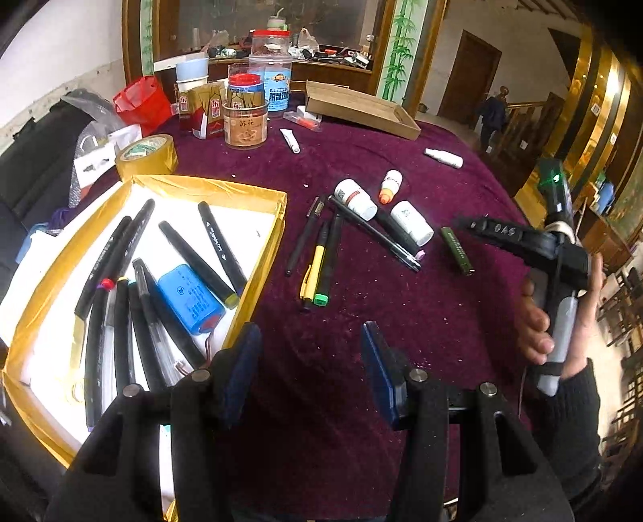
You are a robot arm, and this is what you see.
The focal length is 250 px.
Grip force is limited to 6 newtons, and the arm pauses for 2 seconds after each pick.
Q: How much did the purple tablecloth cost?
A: Can't tell from the photo.
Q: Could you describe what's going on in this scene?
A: A table with a dark purple cloth holds scattered pens, markers and small white bottles, next to a yellow-edged white tray full of more pens. Jars, a tape roll and a shallow cardboard box sit towards the back. Black gripper jaws reach in from the bottom, and a hand on the right holds another black device.
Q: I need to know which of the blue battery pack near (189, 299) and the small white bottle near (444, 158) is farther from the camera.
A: the small white bottle
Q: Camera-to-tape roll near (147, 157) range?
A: ~29.2 cm
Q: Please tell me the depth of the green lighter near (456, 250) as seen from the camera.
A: ~29.6 cm
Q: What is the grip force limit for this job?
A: The grip force limit is 6 newtons.
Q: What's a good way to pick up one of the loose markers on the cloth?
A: Grip it gently around the middle of its barrel, with the jaws closing across its width.
